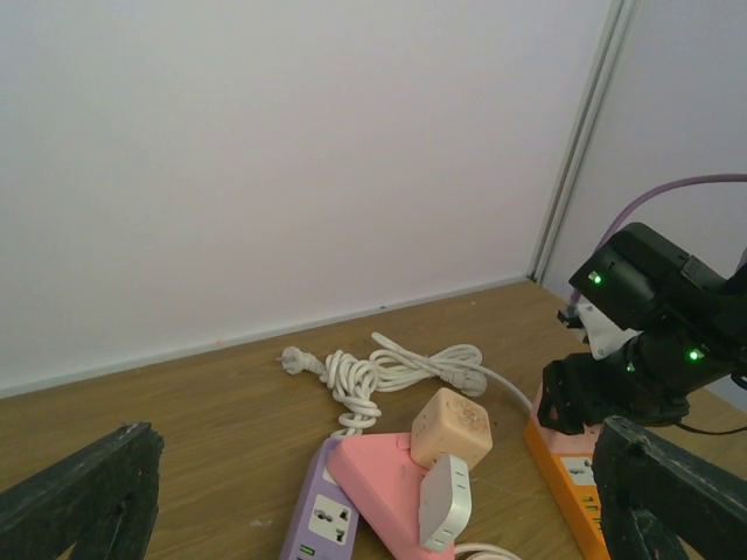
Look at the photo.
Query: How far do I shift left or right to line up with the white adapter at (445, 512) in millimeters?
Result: 53 to the right
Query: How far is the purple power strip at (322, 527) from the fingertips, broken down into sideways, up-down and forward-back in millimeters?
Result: 41 to the left, 265 down, 177 forward
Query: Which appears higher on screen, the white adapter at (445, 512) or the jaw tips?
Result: the jaw tips
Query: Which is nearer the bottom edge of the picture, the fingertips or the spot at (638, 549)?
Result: the spot at (638, 549)
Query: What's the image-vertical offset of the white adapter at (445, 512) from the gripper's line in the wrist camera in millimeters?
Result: 224 down
